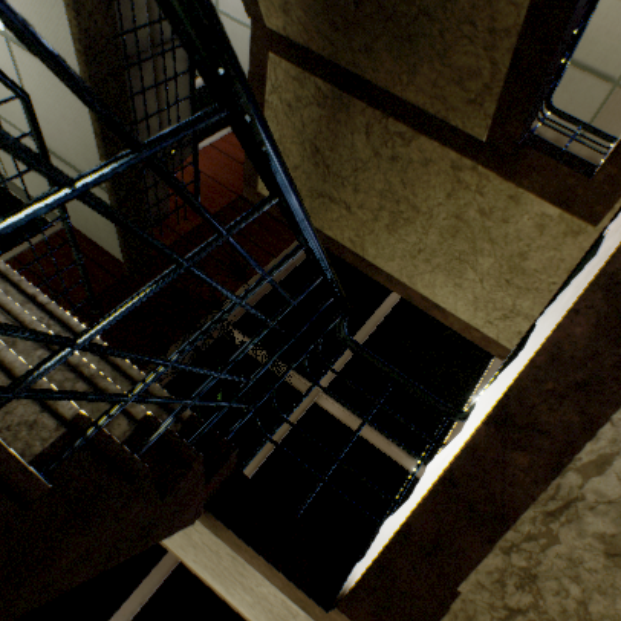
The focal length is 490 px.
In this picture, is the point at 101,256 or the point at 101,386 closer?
the point at 101,386

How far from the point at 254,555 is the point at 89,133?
365 centimetres

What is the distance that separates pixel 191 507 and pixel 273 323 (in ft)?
2.42

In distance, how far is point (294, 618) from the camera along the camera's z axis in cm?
223

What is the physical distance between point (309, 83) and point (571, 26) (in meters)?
2.49

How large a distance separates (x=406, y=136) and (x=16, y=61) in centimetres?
332

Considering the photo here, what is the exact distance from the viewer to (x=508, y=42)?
9.64ft

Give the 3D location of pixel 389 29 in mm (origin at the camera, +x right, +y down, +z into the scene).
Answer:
(561, -1976, 3513)

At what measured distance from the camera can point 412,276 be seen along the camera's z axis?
535cm

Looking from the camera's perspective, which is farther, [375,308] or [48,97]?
[375,308]

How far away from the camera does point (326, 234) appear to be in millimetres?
5775

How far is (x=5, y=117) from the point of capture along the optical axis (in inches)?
191

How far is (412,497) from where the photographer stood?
5.21 feet

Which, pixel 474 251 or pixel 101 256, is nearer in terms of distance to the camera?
pixel 474 251

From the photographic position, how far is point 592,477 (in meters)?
1.21

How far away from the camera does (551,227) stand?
4.08m

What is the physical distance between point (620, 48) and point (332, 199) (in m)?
5.50

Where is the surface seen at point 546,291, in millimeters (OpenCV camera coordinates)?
(2174, -169, 4457)

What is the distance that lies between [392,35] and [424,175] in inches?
50.7

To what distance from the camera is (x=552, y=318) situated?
1.28 meters

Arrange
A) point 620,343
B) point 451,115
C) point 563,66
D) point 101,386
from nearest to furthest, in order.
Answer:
point 620,343 < point 101,386 < point 451,115 < point 563,66

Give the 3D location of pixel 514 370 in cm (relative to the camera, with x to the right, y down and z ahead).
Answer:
(56, 17, 131)

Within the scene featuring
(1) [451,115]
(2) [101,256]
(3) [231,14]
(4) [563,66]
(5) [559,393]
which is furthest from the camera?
(3) [231,14]
